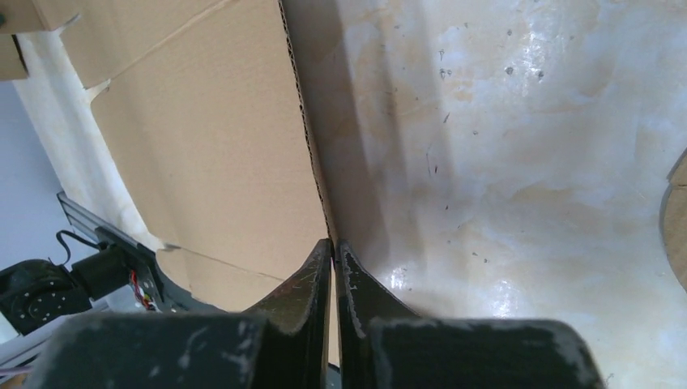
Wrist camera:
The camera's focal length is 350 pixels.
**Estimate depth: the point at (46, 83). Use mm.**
461 mm

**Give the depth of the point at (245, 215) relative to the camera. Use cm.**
26.3 cm

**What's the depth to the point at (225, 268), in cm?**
32.4 cm

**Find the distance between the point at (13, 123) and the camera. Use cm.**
63.0 cm

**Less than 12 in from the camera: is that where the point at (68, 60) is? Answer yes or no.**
no

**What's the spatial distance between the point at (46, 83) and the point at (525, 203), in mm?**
589 mm

